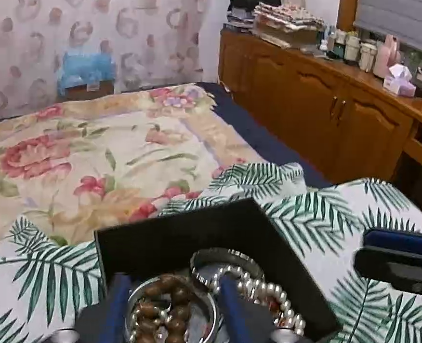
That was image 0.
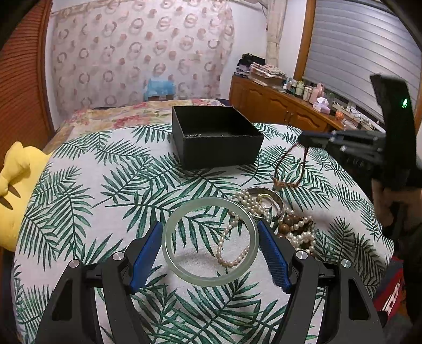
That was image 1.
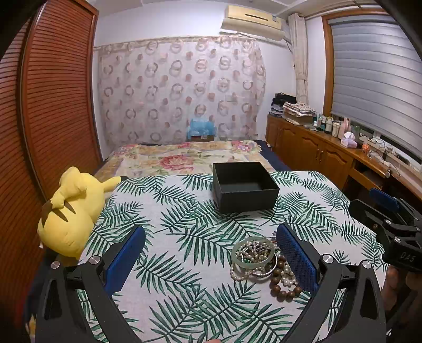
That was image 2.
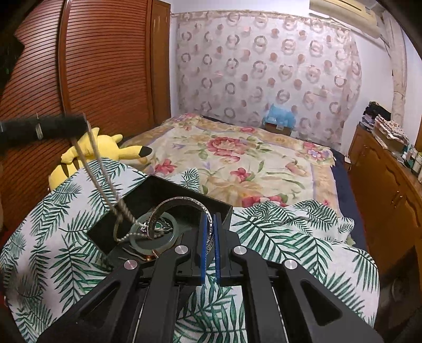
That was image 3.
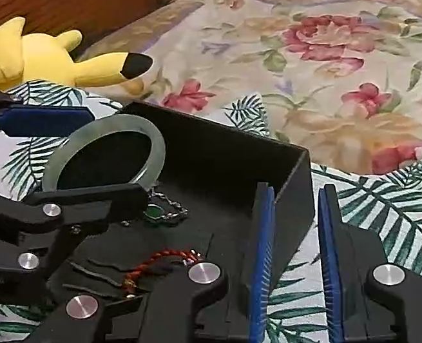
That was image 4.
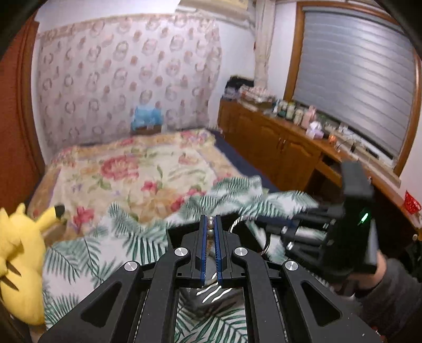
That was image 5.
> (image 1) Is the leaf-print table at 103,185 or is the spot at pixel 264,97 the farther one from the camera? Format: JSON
{"result": "spot at pixel 264,97"}
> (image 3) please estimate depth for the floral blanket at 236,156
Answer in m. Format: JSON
{"result_m": 0.936}
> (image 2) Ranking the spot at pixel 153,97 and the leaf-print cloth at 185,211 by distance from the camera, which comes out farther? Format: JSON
{"result": "spot at pixel 153,97"}
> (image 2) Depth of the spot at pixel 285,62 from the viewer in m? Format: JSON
{"result_m": 1.778}
